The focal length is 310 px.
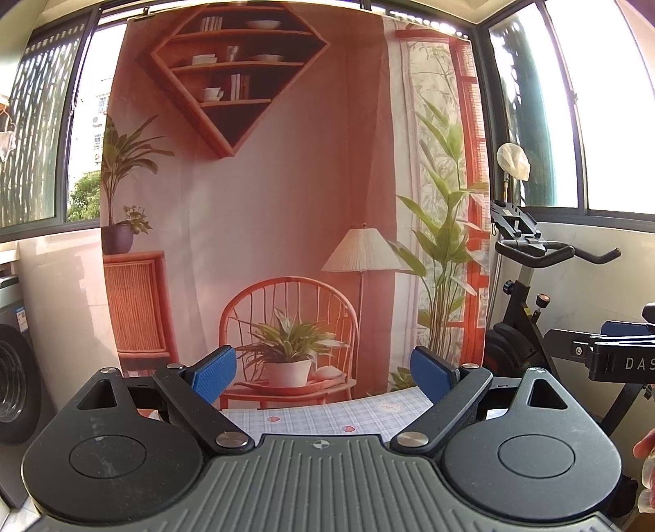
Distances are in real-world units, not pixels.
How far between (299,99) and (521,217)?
0.92 meters

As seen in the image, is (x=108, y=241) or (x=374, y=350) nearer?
(x=108, y=241)

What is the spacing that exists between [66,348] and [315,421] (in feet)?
3.89

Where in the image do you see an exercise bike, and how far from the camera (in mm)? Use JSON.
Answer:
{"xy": [519, 297], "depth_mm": 966}

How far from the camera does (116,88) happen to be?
24.72 inches

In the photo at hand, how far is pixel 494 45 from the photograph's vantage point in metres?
1.23

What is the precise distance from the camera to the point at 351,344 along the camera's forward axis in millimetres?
913

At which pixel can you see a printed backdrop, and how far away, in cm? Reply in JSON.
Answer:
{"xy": [262, 197], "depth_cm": 77.7}

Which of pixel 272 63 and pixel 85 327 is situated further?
pixel 85 327

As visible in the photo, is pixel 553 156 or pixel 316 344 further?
pixel 553 156

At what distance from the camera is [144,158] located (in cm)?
68.9

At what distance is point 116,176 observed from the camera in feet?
2.22

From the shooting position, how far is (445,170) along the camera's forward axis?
88.2 cm

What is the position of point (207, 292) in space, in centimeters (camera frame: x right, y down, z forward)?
(-30.8, 4.3, 78.8)

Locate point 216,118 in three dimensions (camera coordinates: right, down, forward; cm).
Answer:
(-28.5, -42.6, 71.3)

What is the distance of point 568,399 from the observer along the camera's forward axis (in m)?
0.06

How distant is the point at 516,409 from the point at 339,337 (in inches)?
33.36

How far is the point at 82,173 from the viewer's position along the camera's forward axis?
1.00 metres

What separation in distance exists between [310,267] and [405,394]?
44.2 cm
